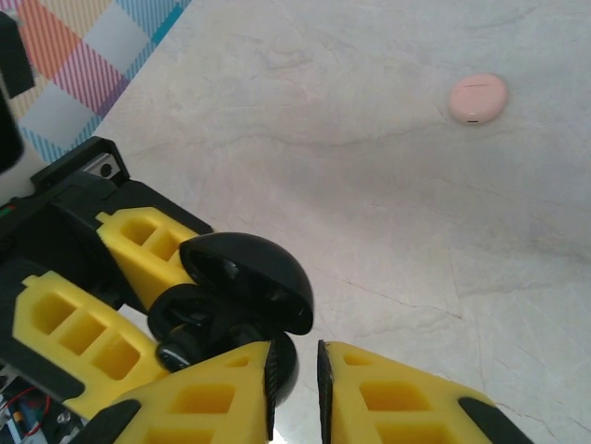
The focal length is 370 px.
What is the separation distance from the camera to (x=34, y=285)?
10.5 centimetres

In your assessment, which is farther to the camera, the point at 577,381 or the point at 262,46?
the point at 262,46

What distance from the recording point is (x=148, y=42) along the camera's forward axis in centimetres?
68.7

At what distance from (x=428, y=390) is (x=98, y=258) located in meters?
0.124

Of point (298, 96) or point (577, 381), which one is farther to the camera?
point (298, 96)

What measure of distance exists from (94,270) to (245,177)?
30.3 centimetres

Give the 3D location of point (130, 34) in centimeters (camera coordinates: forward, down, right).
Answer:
(65.6, -34.0, -30.1)

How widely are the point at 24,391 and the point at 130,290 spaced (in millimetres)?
445

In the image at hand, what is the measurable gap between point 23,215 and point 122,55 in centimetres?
66.1

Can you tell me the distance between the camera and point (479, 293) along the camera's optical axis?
0.970ft

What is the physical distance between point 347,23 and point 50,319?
0.481 meters

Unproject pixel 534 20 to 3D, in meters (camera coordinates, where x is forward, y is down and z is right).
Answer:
(0.363, -0.199, 0.236)

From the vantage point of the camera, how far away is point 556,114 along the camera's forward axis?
0.322 m

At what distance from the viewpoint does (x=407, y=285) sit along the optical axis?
320mm

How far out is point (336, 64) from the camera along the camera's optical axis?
0.448m

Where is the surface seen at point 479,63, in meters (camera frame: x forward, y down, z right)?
(0.370, -0.160, 0.186)

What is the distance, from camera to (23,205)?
0.124 meters

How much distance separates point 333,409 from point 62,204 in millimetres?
112

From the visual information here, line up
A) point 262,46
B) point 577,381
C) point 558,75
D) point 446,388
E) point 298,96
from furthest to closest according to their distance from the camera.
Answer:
point 262,46 → point 298,96 → point 558,75 → point 577,381 → point 446,388

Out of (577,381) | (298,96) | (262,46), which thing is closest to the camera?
(577,381)

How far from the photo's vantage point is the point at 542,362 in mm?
263

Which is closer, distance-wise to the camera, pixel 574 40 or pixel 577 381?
pixel 577 381

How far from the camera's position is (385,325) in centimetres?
31.6
